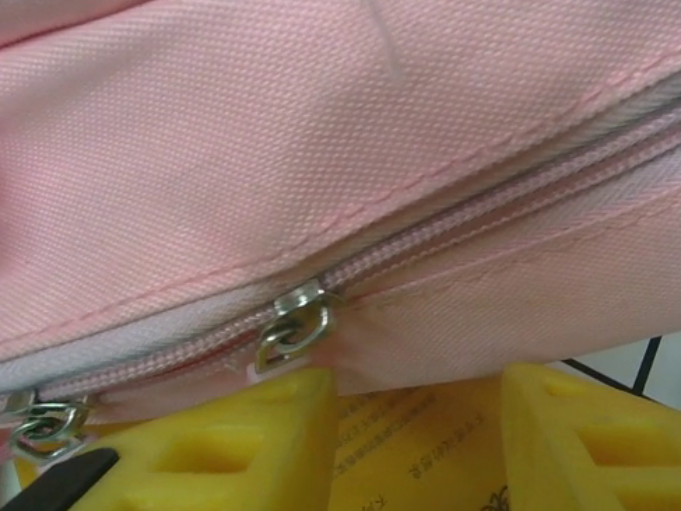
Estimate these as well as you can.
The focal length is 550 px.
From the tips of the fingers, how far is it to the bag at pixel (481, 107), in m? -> Around 0.051 m, I'd say.
